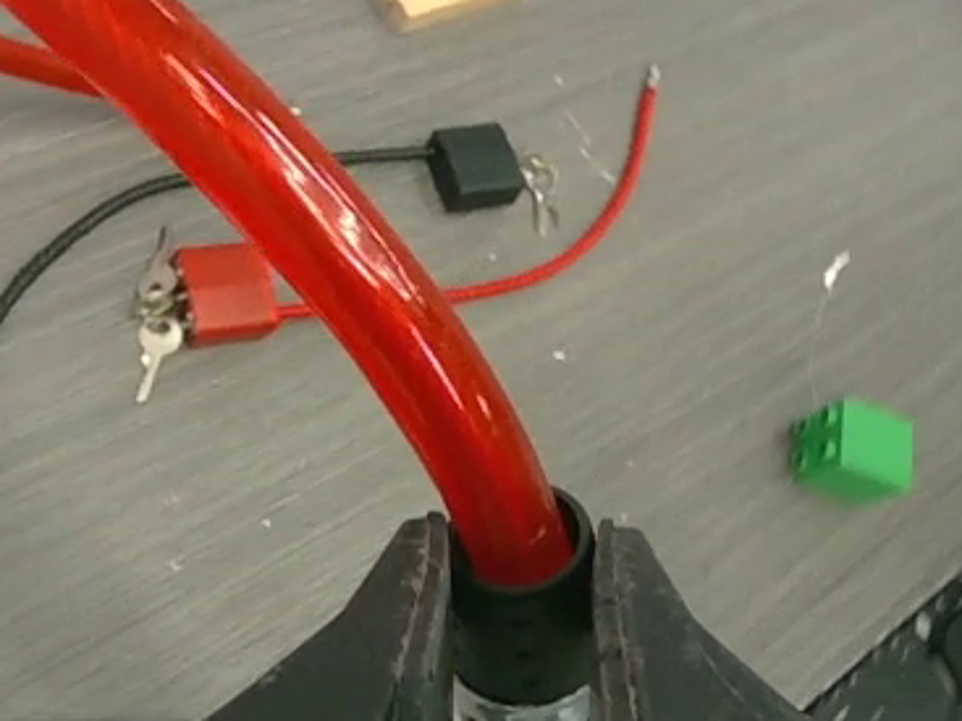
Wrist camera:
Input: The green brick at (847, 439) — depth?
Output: 48.4 centimeters
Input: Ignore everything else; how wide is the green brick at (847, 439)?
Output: 5.2 centimeters
